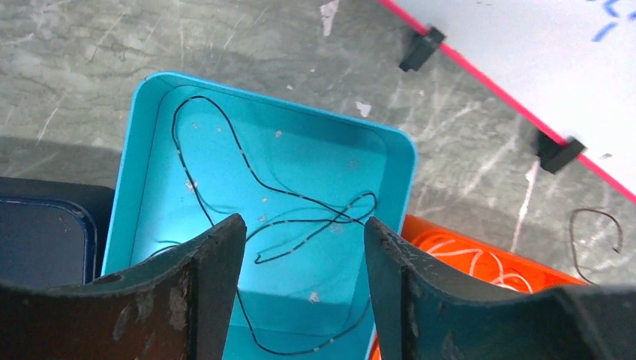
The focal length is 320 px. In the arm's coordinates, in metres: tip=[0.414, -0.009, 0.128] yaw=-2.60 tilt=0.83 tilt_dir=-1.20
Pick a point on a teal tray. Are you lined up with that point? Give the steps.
Teal tray: pixel (325, 155)
Where the gripper would land if lowered straight down: (283, 192)
Offset right in the image: about 0.035 m
Offset up in the image: about 0.030 m
Image right, in the arm's axes = (cos(yaw), sin(yaw)) = (cos(-2.60), sin(-2.60)) = (-0.857, -0.516)
Image up, in the arm's axes = (-sin(yaw), cos(yaw)) = (0.516, -0.857)
Move = offset right * image right + offset up * image up = 0.035 * (-0.857, -0.516) + 0.030 * (0.516, -0.857) = (-0.015, -0.044) m
Target = tip + move = (0.414, -0.009) + (-0.015, -0.044) = (0.399, -0.053) m
Distance to move = sqrt((-0.015)^2 + (-0.044)^2) = 0.046 m
Lined up (within 0.02 m)? 0.046 >= 0.02, so no
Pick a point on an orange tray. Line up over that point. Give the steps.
Orange tray: pixel (493, 265)
Where the gripper would land if lowered straight down: (283, 192)
Offset right in the image: about 0.200 m
Offset up in the image: about -0.071 m
Image right, in the arm's axes = (cos(yaw), sin(yaw)) = (cos(-2.60), sin(-2.60)) = (-0.857, -0.516)
Image up, in the arm's axes = (-sin(yaw), cos(yaw)) = (0.516, -0.857)
Move = offset right * image right + offset up * image up = 0.200 * (-0.857, -0.516) + (-0.071) * (0.516, -0.857) = (-0.208, -0.042) m
Target = tip + move = (0.414, -0.009) + (-0.208, -0.042) = (0.206, -0.051) m
Distance to move = sqrt((-0.208)^2 + (-0.042)^2) = 0.212 m
Lined up before moving (within 0.02 m)? 0.212 >= 0.02, so no
